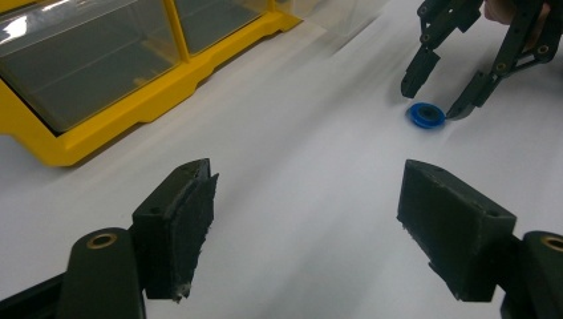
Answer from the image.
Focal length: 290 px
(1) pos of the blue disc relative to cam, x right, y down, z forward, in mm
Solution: (126, -38, 250)
